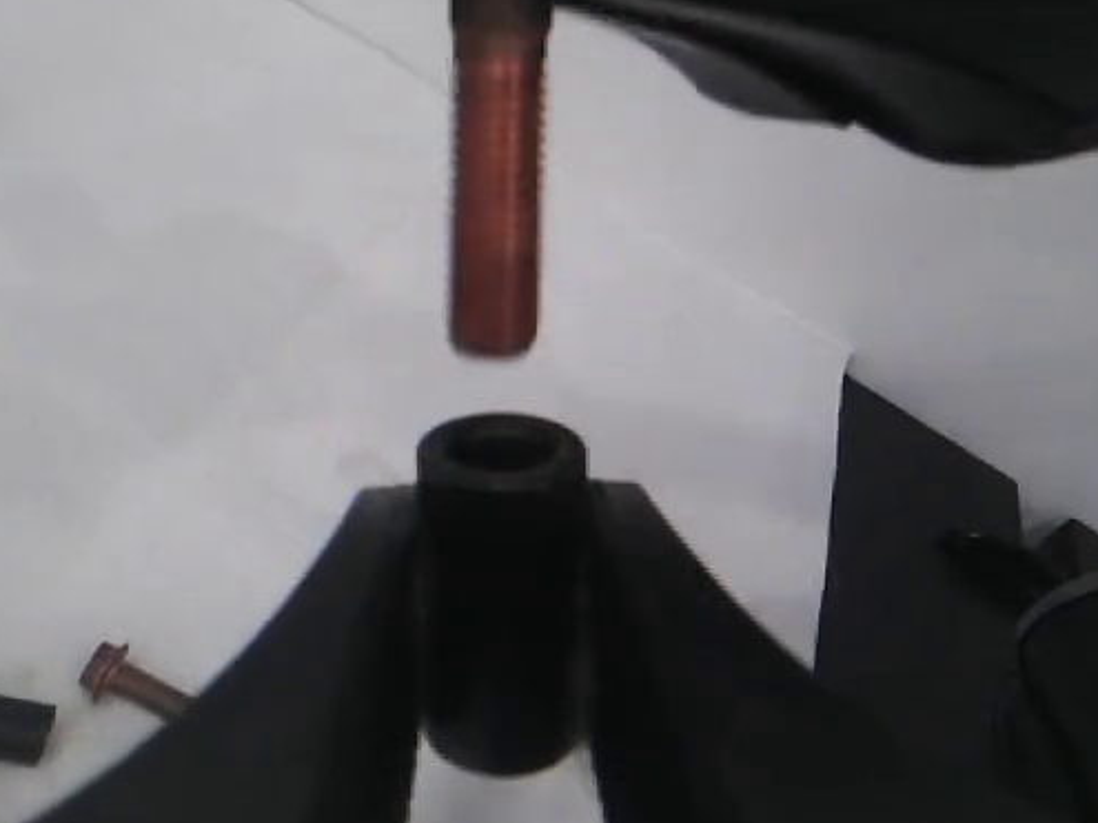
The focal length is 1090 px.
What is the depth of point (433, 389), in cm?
52.5
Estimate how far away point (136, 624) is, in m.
0.382
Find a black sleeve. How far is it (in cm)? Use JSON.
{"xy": [500, 642], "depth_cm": 10.3}
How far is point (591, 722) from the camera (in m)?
0.107
